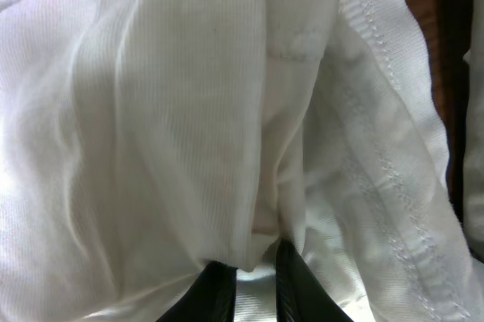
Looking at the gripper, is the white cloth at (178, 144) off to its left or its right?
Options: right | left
left
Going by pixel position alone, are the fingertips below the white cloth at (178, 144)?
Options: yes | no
yes
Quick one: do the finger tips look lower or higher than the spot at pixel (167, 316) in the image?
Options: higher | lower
higher
